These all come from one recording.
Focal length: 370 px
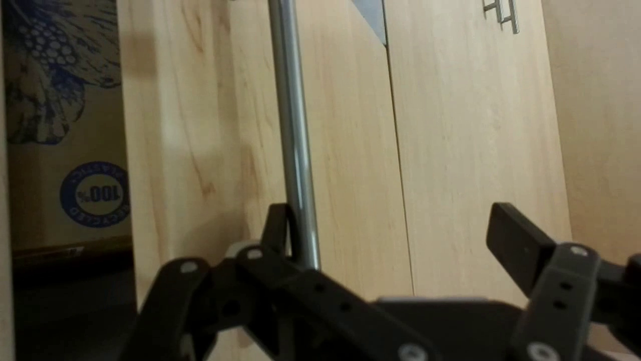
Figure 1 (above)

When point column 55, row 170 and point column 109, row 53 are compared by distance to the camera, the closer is point column 55, row 170.
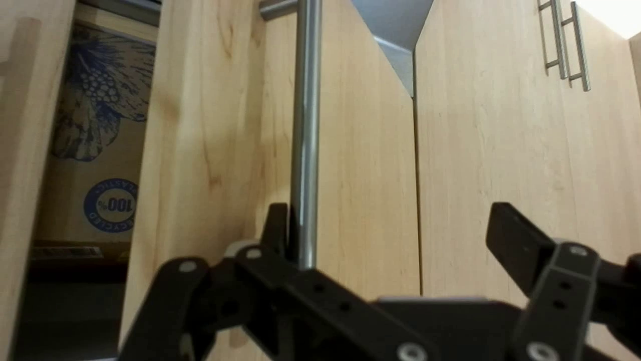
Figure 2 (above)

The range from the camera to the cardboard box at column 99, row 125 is 307mm.
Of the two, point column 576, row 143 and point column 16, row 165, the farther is point column 576, row 143.
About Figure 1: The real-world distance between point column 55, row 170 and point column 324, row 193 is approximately 215mm.
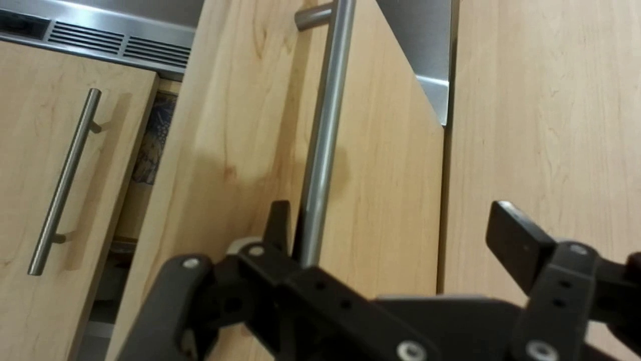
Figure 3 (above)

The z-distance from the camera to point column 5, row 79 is 420mm.
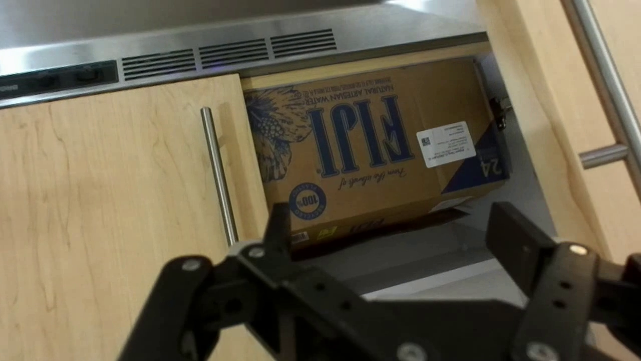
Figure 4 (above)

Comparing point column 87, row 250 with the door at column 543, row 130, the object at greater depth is point column 87, row 250.
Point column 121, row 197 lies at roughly 392mm from the camera.
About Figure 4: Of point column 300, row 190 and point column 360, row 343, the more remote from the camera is point column 300, row 190.
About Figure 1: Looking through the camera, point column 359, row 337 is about 73mm away.
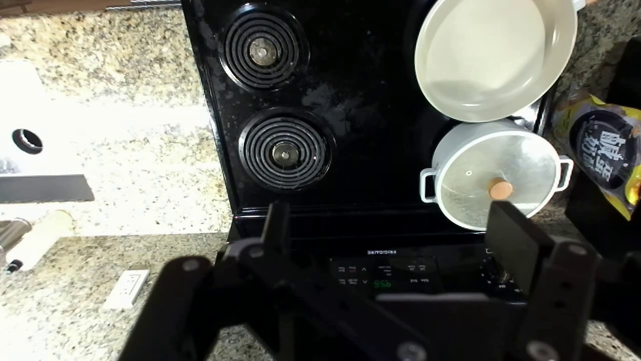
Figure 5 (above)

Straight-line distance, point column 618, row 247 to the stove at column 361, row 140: 571mm.
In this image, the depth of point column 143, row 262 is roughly 889mm.
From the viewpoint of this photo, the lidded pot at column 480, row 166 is 705mm away.
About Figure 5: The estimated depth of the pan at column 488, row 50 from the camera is 640mm.
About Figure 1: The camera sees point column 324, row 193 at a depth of 363mm.
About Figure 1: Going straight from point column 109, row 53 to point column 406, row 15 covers 399mm.
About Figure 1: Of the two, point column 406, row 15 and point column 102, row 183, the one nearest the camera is point column 102, row 183.
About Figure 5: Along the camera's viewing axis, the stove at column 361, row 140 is 736mm out.
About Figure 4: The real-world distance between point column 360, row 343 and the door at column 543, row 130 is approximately 185mm.
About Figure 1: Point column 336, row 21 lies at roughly 412mm from the camera.
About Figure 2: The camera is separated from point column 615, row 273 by 114mm.
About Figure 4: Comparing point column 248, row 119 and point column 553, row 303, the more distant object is point column 248, row 119.
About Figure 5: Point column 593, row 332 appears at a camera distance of 708mm.
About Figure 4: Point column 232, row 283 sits 111mm from the camera.
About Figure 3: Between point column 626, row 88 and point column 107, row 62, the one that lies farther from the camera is point column 626, row 88.
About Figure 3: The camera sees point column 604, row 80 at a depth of 520mm.
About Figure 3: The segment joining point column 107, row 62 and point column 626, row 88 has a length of 694mm.
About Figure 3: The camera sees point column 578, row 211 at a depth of 462mm.
